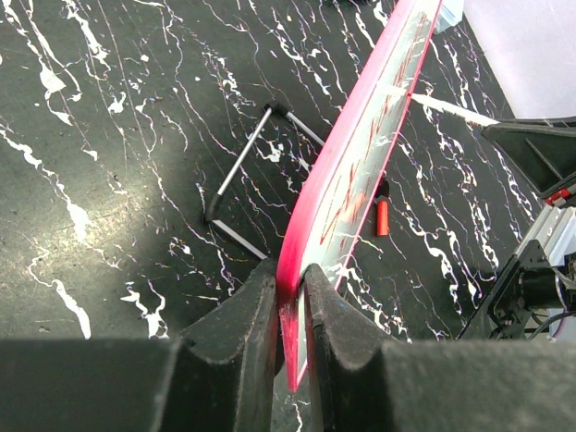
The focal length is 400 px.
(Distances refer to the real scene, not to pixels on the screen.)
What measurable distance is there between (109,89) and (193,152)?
84 mm

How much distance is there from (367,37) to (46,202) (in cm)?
43.6

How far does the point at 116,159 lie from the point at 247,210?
120mm

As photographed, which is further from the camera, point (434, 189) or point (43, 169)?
point (434, 189)

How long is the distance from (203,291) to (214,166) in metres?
0.11

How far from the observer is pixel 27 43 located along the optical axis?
0.30 m

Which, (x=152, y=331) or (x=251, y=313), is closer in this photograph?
(x=251, y=313)

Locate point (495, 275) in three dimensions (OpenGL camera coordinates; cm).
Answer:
(30.7, -8.8, -58.1)

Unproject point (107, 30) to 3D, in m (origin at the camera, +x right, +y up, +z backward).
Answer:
(-0.153, 0.157, -0.340)

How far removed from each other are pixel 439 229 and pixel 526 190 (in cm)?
28.0

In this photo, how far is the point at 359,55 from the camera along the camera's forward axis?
51.4 centimetres

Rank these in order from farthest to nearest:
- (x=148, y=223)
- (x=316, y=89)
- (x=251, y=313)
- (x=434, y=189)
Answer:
(x=434, y=189)
(x=316, y=89)
(x=148, y=223)
(x=251, y=313)

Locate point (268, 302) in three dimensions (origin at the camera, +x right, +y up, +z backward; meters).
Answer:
(-0.005, -0.022, -0.103)

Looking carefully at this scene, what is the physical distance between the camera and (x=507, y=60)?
71.6 cm

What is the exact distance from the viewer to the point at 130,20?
35.3 centimetres

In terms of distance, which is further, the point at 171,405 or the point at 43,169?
the point at 43,169

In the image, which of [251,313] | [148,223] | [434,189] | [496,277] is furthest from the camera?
[496,277]

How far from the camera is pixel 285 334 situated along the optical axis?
12.9 cm

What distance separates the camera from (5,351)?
33mm

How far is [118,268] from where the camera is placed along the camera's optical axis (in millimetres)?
305

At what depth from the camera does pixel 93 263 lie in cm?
29.6

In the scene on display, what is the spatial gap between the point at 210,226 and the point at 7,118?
0.548 feet

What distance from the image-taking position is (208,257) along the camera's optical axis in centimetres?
34.6
